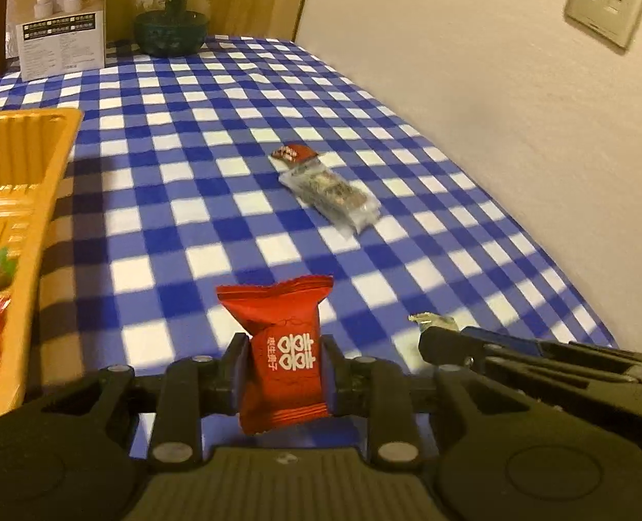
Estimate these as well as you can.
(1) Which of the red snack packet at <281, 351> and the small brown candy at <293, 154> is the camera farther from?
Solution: the small brown candy
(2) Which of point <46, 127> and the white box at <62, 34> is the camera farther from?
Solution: the white box at <62, 34>
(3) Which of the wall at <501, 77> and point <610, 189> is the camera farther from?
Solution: the wall at <501, 77>
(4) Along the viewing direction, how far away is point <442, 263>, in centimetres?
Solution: 33.3 cm
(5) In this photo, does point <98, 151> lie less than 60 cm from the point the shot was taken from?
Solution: yes
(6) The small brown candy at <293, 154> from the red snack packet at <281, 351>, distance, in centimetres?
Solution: 25.4 cm
